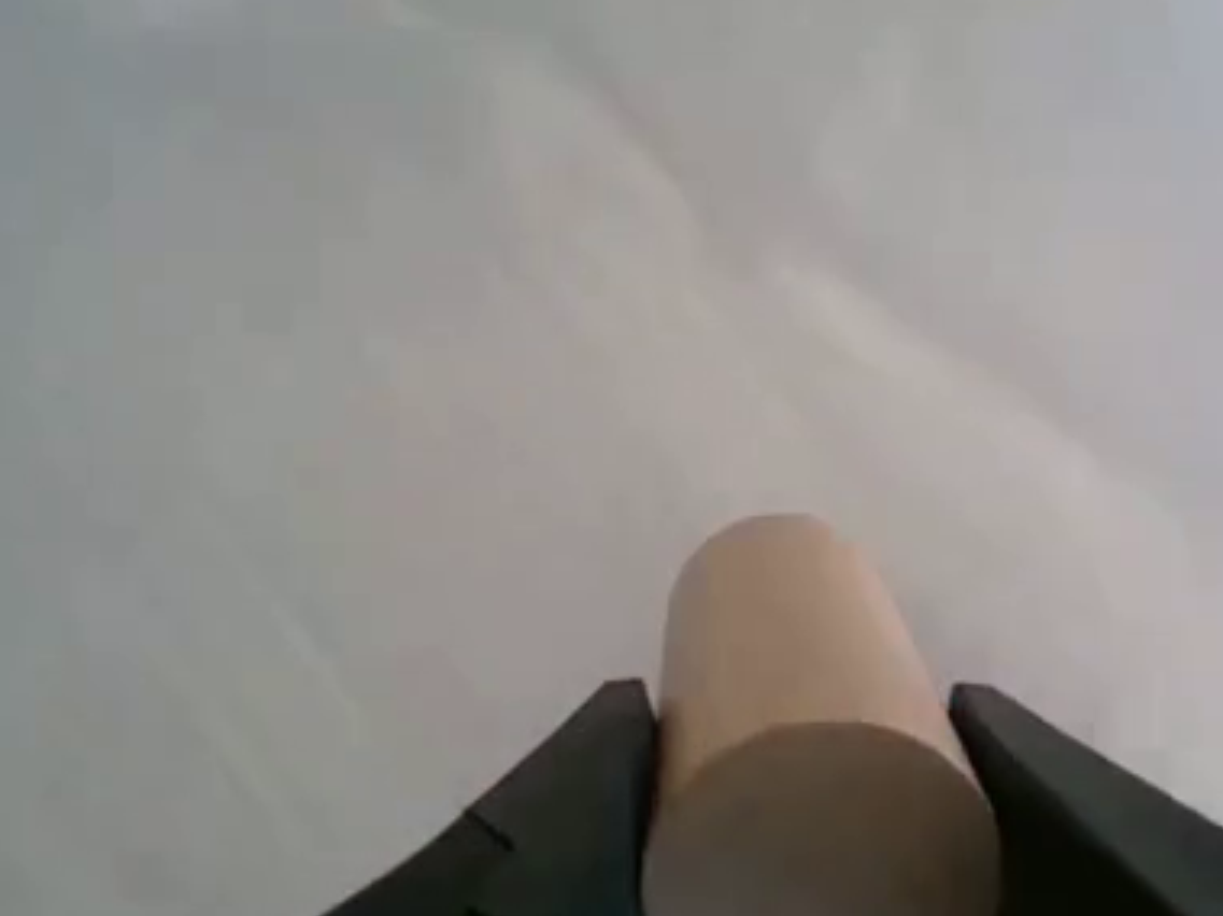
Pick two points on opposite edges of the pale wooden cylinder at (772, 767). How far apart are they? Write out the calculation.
True size ≈ 2.6 cm
Endpoints: (659, 758), (977, 786)
Size in the image = √((977 − 659)² + (786 − 758)²) = 319 px
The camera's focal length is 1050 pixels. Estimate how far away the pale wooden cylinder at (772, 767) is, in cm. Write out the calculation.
Distance = focal length × true size ÷ size in the image = 1050 × 2.6 ÷ 319 = 8.6 cm
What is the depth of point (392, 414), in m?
0.269
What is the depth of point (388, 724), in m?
0.260
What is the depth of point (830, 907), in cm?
8.5
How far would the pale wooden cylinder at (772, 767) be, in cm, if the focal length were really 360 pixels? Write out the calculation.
Distance = focal length × true size ÷ size in the image = 360 × 2.6 ÷ 319 = 2.9 cm
